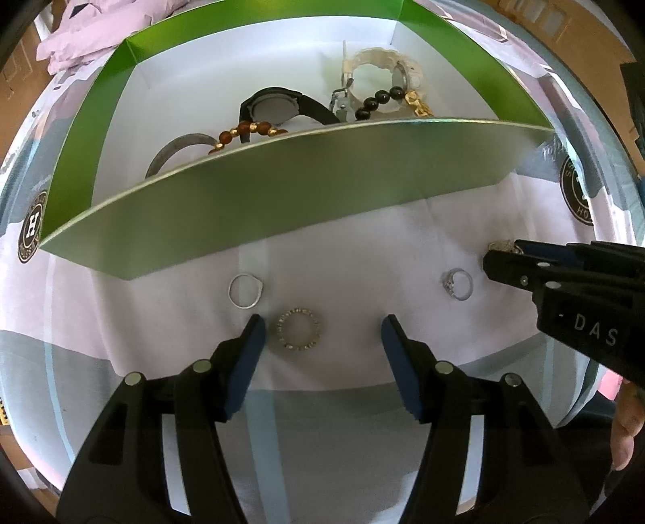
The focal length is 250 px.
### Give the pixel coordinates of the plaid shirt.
I don't see any plaid shirt in this image.

### At which pixel can you see the bedspread, and how far away, in inches?
(343,242), 5 in

